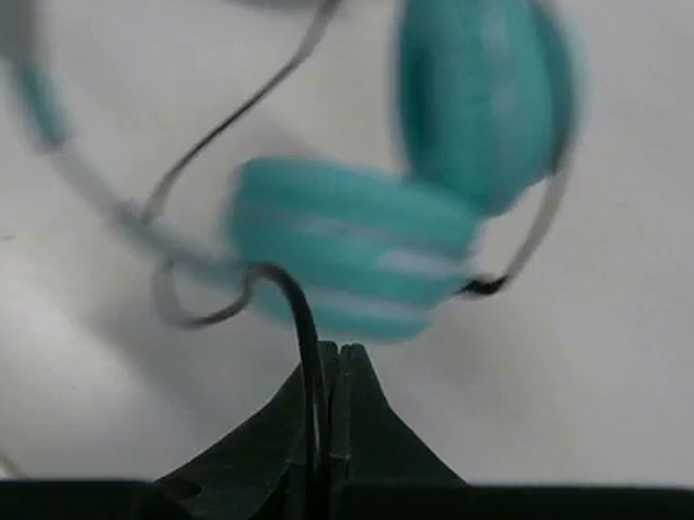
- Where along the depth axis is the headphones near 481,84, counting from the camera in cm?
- 22.5cm
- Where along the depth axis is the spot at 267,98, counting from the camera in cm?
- 45.9cm
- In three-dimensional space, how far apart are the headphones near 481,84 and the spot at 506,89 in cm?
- 0.8cm
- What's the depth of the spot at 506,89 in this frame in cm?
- 22.4cm
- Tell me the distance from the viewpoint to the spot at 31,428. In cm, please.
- 35.9cm
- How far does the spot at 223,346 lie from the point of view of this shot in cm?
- 39.1cm
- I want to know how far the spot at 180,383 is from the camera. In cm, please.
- 38.0cm
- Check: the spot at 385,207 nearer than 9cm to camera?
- no
